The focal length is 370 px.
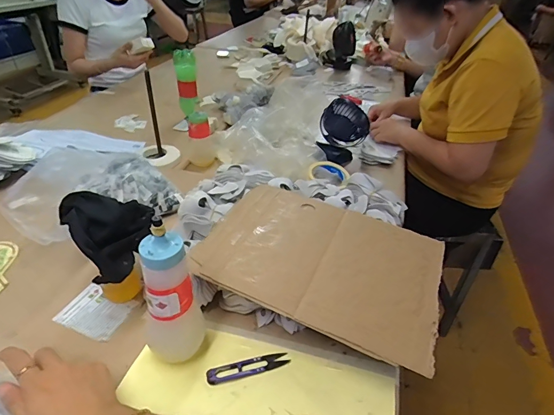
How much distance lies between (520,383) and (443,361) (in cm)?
23.4

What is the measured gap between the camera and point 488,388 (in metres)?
1.20

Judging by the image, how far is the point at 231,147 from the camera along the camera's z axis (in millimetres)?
970

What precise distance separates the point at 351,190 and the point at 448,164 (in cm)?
34.5

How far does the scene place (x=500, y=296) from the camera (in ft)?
4.81

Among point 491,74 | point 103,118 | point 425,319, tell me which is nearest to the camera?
point 425,319

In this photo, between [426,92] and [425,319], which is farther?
[426,92]

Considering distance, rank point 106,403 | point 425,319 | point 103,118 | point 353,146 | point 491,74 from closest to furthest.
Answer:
1. point 106,403
2. point 425,319
3. point 491,74
4. point 353,146
5. point 103,118

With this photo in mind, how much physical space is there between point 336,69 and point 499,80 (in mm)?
964

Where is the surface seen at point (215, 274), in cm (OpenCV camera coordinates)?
(-8.0, 8.8, 49.1)

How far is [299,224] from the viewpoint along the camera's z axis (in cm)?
58.3

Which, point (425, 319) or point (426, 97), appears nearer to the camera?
point (425, 319)

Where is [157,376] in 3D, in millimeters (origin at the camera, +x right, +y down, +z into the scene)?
(-142, 201, 445)

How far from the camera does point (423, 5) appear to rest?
891mm

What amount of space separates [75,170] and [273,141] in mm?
523

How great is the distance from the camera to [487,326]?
4.625ft

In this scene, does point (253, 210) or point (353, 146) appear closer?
point (253, 210)

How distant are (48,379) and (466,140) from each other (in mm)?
846

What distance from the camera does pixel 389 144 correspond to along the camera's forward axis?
1063 mm

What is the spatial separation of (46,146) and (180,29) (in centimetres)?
84.3

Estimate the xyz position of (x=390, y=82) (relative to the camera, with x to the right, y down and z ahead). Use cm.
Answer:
(46.0, -50.5, 151.1)

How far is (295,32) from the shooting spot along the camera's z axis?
1.65m

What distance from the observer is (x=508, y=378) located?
1226mm
